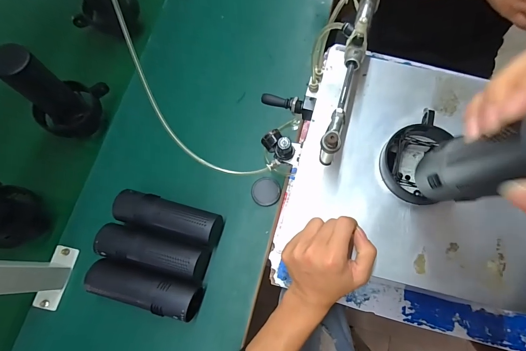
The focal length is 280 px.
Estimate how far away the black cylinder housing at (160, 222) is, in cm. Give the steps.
Edge pixels: (113, 201), (220, 234)
True size ≈ 18.4 cm
Size in the image = √((220 - 113)² + (234 - 201)²) = 112 px
Distance = focal length × true size / size in the image = 280 × 18.4 / 112 = 46.0 cm
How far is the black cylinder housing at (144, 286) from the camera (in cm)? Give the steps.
Edge pixels: (86, 273), (200, 307)
True size ≈ 18.6 cm
Size in the image = √((200 - 86)² + (307 - 273)²) = 119 px
Distance = focal length × true size / size in the image = 280 × 18.6 / 119 = 43.8 cm
